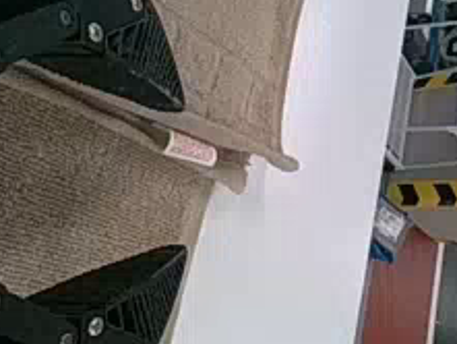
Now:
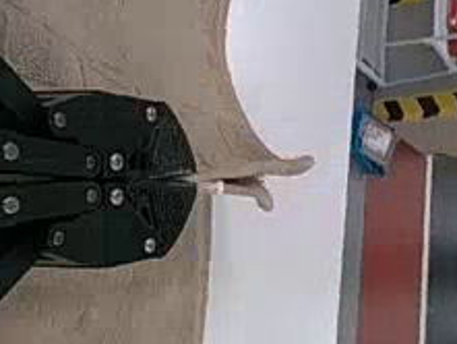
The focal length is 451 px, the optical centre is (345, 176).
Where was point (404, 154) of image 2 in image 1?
[415, 240]
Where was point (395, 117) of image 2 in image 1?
[410, 201]
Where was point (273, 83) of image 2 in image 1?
[273, 214]
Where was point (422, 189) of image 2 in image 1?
[431, 277]
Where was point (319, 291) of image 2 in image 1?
out of view
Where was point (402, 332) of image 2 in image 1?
out of view
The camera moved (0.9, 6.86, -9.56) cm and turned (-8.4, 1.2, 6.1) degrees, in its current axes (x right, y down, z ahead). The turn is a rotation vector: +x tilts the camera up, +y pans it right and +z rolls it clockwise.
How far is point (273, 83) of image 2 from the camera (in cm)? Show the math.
Same point in image 1: (273, 214)
Lens distortion: small
With the camera's turn undone = (273, 214) rotated by (8.4, -1.2, -6.1) degrees = (264, 156)
Shift in y = 156 - 83 = 73 px
Pixels from centre = 156 - 176 = -20 px
Depth = (focal length × move down - pixels from centre × move ahead) / shift = (451 × 6.86 - (-20) × (-9.56)) / 73 = (3093.86 - 191.2) / 73 = 2902.66 / 73 = 39.8 cm
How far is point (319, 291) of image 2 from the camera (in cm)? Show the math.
Same point in image 1: out of view, so can't triangulate
Depth ≈ 44.9 cm
